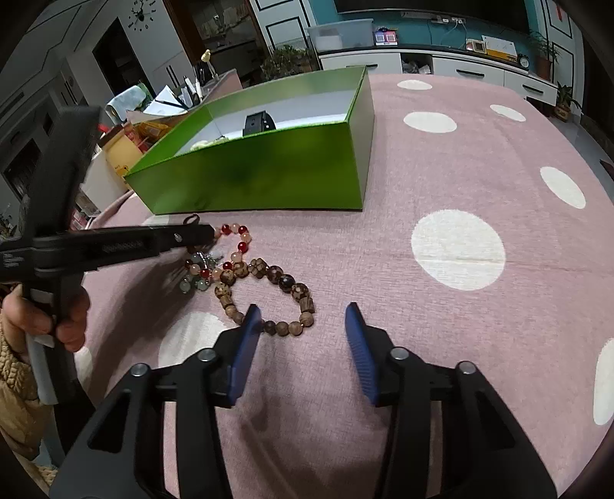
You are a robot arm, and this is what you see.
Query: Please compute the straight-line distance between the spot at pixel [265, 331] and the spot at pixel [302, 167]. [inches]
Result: Approximately 4.4 inches.
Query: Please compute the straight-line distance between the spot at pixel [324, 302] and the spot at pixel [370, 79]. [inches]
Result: Approximately 19.8 inches.
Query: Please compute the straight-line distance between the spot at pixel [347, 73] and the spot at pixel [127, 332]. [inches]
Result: Approximately 15.3 inches.
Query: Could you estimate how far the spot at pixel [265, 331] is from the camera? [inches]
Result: Approximately 5.4 inches.
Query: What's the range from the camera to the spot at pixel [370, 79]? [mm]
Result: Approximately 405 millimeters.
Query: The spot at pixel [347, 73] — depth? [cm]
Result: Approximately 24.3 centimeters.
